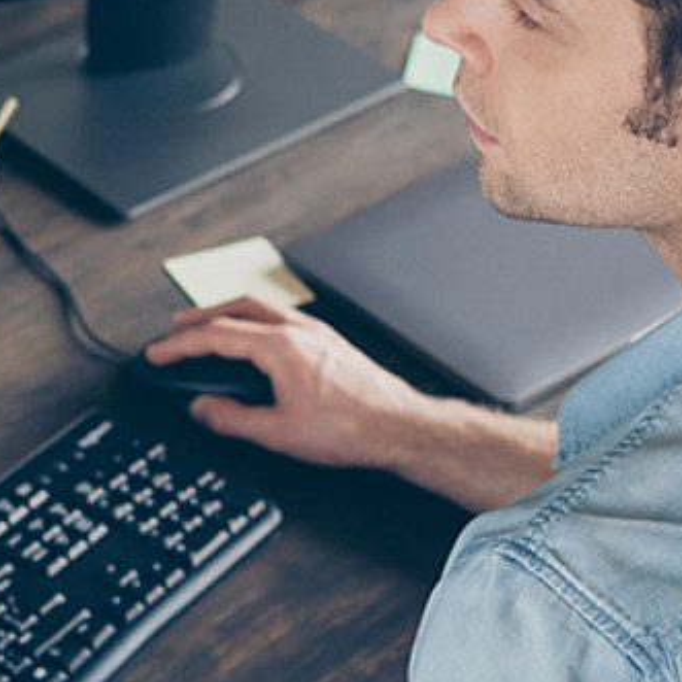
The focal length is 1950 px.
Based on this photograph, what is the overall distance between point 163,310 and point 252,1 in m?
0.44

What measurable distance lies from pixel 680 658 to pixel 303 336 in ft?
1.91

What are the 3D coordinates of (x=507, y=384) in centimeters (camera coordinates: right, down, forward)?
(12, 3, 137)

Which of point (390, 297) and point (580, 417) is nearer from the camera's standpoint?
point (580, 417)

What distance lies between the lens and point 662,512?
853 millimetres

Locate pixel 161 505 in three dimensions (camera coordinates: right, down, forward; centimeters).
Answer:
(-11, 10, 124)

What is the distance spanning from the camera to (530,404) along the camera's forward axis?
138cm

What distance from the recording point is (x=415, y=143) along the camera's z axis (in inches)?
63.3

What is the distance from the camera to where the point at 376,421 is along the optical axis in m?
1.29

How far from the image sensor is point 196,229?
59.0 inches

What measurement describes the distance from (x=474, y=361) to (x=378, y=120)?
32cm

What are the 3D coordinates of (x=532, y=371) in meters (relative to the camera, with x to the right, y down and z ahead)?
(0.14, 0.02, 1.38)

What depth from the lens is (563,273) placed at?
1.46 m

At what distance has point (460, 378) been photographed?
1.38 metres

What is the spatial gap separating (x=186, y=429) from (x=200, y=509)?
0.32 ft

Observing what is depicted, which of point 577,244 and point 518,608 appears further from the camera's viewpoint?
point 577,244

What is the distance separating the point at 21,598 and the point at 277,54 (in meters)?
0.66

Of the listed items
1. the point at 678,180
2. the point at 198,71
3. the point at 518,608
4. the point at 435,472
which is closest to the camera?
the point at 518,608

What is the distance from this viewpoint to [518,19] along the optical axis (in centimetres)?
103

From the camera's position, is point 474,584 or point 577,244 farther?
point 577,244

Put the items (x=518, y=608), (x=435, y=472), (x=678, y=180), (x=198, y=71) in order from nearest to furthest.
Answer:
1. (x=518, y=608)
2. (x=678, y=180)
3. (x=435, y=472)
4. (x=198, y=71)

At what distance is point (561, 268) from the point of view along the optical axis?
146 centimetres

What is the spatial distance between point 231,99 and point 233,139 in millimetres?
59
